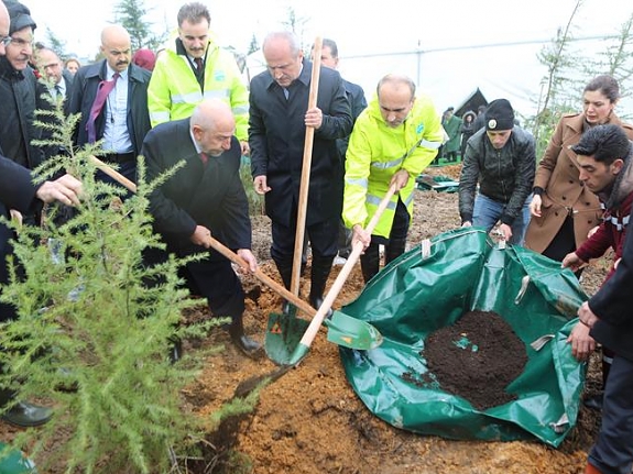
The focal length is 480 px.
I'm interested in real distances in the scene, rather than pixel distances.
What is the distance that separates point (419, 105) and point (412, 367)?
182cm

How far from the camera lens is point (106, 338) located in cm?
163

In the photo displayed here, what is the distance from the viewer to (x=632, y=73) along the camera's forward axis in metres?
7.86

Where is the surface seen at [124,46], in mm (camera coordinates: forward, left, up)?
(3524, 1428, 1419)

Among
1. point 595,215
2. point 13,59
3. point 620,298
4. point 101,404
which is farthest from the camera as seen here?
point 595,215

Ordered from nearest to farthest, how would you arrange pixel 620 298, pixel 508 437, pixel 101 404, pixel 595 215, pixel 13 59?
pixel 101 404 < pixel 620 298 < pixel 508 437 < pixel 13 59 < pixel 595 215

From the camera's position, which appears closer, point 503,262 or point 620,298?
point 620,298

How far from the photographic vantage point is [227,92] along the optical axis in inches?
150

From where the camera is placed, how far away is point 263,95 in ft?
11.4

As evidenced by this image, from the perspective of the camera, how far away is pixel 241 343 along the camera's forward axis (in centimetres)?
337

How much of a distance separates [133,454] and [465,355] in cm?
213

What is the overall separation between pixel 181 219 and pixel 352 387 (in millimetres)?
1418

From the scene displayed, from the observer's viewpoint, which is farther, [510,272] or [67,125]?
[510,272]

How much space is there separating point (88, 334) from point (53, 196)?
63 centimetres

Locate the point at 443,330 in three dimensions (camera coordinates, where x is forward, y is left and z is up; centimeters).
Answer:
(321, -83, -62)

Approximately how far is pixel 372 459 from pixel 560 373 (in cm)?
104

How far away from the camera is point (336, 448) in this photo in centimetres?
249

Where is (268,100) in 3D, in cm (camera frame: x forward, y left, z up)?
(348, 35, 99)

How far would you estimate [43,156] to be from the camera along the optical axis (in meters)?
3.19

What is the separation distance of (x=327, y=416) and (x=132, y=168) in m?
2.37

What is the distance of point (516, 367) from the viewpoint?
283cm

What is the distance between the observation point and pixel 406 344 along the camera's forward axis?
3144 millimetres

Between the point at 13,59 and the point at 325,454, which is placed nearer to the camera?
the point at 325,454
